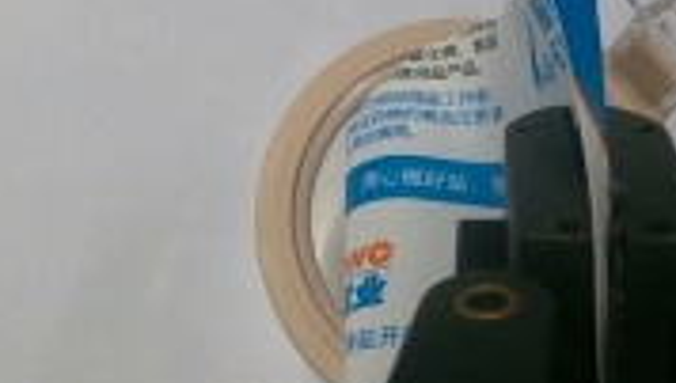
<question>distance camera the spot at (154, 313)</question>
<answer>about 24.2 cm</answer>
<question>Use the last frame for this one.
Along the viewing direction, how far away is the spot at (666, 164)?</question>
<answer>about 9.7 cm</answer>
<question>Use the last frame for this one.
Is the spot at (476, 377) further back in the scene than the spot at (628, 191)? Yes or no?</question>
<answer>no</answer>
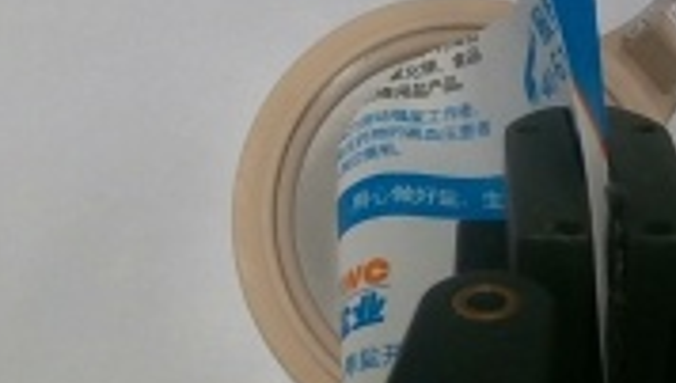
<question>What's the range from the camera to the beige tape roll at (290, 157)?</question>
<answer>about 14.1 cm</answer>
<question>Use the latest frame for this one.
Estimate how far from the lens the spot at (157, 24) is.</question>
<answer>about 23.9 cm</answer>
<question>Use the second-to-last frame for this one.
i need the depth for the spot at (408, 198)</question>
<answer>about 12.7 cm</answer>
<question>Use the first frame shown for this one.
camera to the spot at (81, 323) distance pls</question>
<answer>about 24.2 cm</answer>
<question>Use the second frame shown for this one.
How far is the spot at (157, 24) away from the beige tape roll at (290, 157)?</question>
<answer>about 11.4 cm</answer>
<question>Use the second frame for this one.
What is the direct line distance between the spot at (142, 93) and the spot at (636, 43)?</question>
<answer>about 14.1 cm</answer>
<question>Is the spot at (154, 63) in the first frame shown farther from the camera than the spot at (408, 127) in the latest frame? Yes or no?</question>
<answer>yes</answer>
